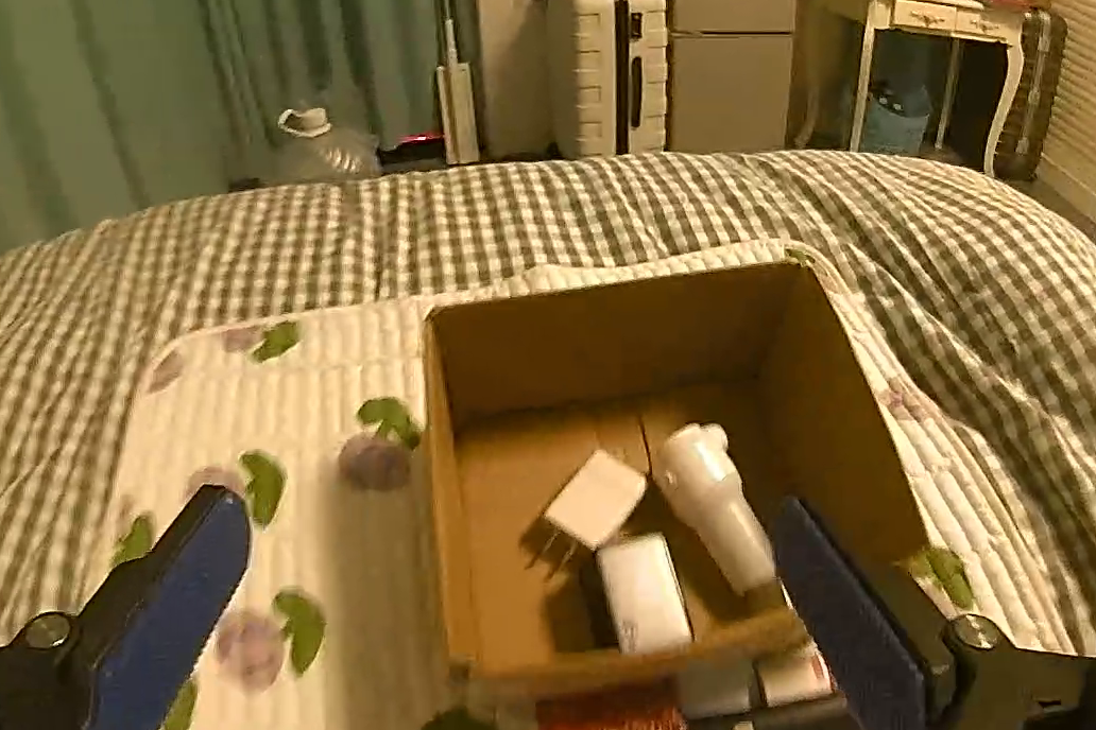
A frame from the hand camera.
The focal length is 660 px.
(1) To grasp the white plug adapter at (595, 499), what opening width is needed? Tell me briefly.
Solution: 4.0 centimetres, roughly.
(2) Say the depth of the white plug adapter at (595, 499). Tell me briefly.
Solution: Approximately 35.6 centimetres.
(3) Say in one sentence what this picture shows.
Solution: A gripper is held over a bed where an open box with a few white items inside sits on a quilted mat.
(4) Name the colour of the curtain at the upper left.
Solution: Teal green
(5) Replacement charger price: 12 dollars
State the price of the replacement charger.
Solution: The replacement charger costs 12 dollars.
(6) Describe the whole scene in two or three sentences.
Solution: An open box holding a few small white objects, including a plug with prongs, rests on a patterned mat on a bed. Two gripper jaws reach in from the lower left and right. Behind the bed are a curtain, a suitcase and a small table with drawers.
